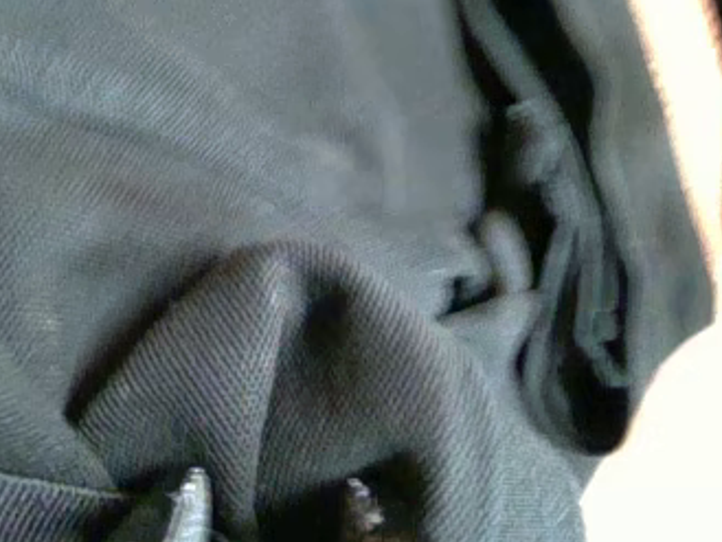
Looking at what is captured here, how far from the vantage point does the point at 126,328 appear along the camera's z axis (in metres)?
0.129

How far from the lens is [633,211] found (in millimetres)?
274

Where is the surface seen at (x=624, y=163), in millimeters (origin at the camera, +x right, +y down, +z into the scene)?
(96, -40, 273)

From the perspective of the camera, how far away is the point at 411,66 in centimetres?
23.1

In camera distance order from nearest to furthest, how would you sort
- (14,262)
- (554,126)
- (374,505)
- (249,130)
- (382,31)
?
(374,505), (14,262), (249,130), (382,31), (554,126)

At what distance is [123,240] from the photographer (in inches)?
5.28

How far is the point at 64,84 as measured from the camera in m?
0.139

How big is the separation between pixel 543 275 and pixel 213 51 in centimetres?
13.1

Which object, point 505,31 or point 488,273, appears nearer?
point 488,273

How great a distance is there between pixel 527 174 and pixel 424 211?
0.045 meters

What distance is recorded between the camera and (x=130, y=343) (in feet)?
0.422

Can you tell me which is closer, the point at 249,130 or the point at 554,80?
the point at 249,130

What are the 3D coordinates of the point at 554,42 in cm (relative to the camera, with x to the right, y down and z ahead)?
(6.6, -7.9, 25.3)

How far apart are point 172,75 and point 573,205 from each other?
151mm

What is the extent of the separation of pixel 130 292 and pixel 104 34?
0.192 feet

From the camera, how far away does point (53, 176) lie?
0.428ft

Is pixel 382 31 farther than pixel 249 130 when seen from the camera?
Yes

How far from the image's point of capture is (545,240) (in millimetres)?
247

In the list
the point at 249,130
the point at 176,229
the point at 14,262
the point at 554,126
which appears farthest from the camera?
the point at 554,126

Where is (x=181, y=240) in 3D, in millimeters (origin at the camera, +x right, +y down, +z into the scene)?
(-37, -6, 142)

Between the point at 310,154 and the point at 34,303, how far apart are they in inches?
3.61

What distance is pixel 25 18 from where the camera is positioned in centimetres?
13.5

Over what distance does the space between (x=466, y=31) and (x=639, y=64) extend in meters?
0.080
